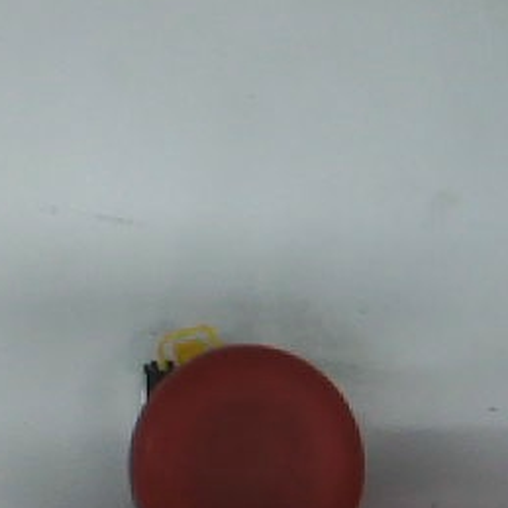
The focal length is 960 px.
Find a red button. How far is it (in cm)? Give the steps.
Pixel: (248, 444)
Endpoints: (132, 465), (363, 465)
Apparent span = 363 − 132 = 231 px
True span ≈ 3.9 cm
Depth = focal length × true span / apparent span = 960 × 3.9 / 231 = 16.2 cm
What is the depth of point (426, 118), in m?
0.245
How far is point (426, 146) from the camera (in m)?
0.245
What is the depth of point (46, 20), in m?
0.234
